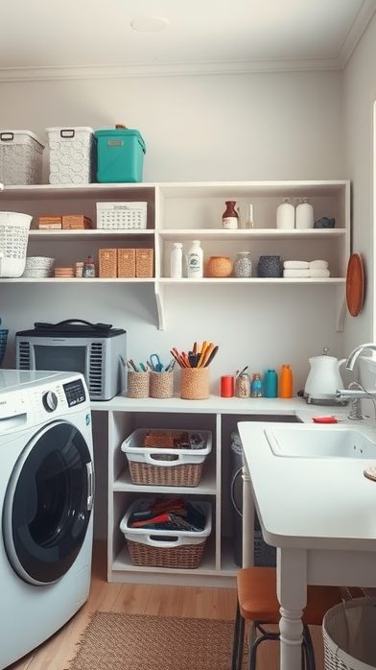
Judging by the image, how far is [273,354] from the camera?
3352mm

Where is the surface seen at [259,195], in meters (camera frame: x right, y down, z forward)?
(0.37, -0.72, 3.29)

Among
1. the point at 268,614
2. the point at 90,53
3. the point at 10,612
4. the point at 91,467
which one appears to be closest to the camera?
the point at 268,614

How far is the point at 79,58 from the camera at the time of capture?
3236 mm

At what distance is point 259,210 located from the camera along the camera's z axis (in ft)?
10.9

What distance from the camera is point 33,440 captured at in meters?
2.25

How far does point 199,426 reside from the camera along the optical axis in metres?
3.44

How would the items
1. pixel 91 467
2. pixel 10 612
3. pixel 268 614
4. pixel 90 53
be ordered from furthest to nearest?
1. pixel 90 53
2. pixel 91 467
3. pixel 10 612
4. pixel 268 614

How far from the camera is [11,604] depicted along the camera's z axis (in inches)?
85.1

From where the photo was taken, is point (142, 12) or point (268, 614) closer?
point (268, 614)

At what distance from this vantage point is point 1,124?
3.43 metres

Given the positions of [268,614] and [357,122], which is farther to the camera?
[357,122]

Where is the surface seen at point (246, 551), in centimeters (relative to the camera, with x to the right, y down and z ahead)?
(20, 76, 224)

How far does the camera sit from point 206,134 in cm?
334

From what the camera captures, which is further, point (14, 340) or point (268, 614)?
point (14, 340)

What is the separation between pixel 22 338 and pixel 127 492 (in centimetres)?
96

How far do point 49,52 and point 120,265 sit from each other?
1.14 metres

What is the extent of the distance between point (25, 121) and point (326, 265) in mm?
1787

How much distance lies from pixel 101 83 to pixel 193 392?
1717 millimetres

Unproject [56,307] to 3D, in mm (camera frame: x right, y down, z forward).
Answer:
(-720, -149, 3423)

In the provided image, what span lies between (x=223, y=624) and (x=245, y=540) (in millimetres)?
578

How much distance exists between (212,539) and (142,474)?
0.62m

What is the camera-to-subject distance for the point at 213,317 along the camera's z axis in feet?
11.1
